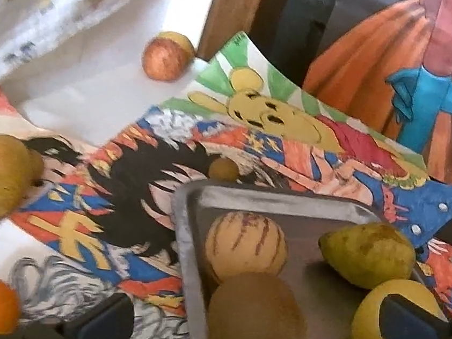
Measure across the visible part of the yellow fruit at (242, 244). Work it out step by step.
Real size ~ 5.0 cm
Opposite edges: (204, 250), (285, 238)
Size in pixels = sqrt((285 - 204)**2 + (250 - 238)**2) = 82 px
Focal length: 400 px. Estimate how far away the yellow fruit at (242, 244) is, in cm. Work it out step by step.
Distance = focal length * real size / size in pixels = 400 * 5.0 / 82 = 24.4 cm
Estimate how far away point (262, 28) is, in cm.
78.5
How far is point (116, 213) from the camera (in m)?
0.279
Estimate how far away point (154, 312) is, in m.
0.221
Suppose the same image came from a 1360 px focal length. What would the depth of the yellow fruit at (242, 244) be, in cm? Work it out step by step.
Distance = focal length * real size / size in pixels = 1360 * 5.0 / 82 = 82.9 cm
